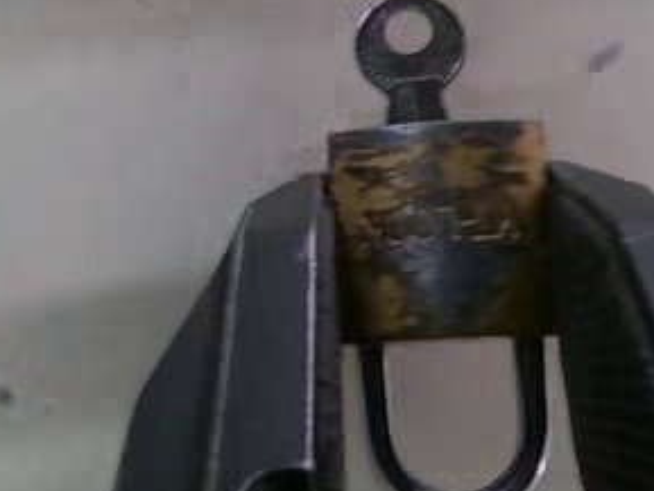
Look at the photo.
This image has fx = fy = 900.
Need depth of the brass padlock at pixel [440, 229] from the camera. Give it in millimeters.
I'd say 92 millimeters.
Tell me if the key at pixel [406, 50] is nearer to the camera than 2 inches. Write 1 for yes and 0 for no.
0
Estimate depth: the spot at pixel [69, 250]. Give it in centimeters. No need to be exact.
I'd estimate 11 centimeters.
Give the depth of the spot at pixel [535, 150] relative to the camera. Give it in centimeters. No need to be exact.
The spot at pixel [535, 150] sits about 9 centimeters away.
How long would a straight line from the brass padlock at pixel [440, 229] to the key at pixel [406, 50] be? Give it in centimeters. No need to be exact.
Straight line: 3 centimeters.
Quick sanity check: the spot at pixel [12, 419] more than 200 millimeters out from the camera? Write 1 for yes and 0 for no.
0
